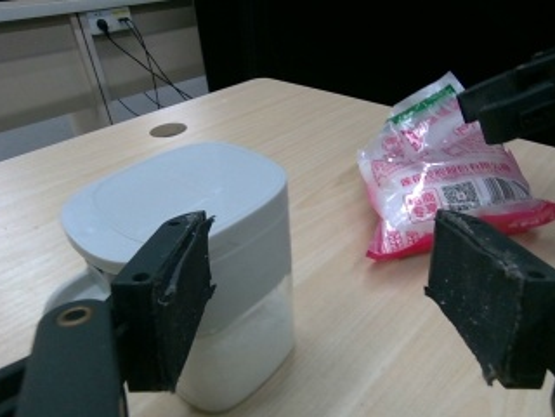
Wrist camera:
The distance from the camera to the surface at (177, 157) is 18.1 centimetres.
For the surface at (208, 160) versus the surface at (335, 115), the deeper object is the surface at (335, 115).
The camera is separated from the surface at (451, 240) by 8.9 centimetres.
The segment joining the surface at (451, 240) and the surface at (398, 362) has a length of 14.7 centimetres.
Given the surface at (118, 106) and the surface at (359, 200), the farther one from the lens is the surface at (118, 106).
